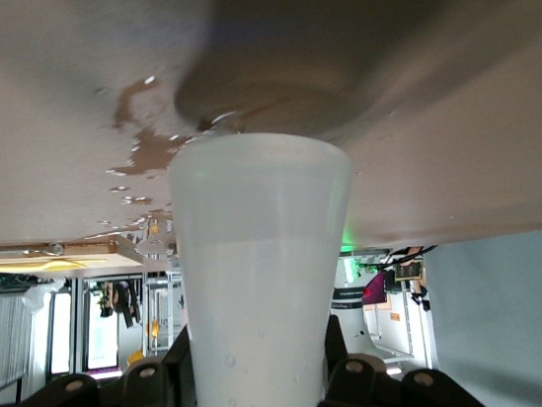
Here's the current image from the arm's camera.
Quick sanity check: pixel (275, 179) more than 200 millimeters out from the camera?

no

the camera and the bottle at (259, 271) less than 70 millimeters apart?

no

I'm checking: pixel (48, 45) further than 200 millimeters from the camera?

no

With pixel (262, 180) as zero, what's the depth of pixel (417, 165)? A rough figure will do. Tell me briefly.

Pixel (417, 165) sits 113 millimeters further back.

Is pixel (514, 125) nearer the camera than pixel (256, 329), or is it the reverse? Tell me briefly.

Pixel (256, 329) is the nearer one.

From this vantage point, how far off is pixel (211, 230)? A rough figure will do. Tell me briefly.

That's 124 millimeters.

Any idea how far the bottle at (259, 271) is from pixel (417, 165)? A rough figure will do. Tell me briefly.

Close to 152 millimeters.

